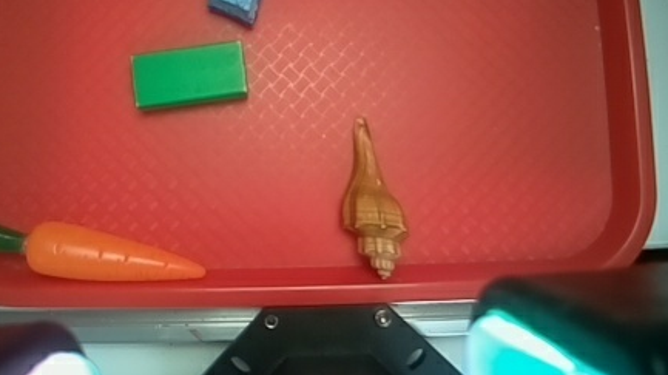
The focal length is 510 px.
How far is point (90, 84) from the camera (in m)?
0.286
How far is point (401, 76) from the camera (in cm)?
29.1
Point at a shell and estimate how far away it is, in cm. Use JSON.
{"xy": [371, 206], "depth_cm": 26.3}
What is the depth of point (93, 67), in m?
0.286
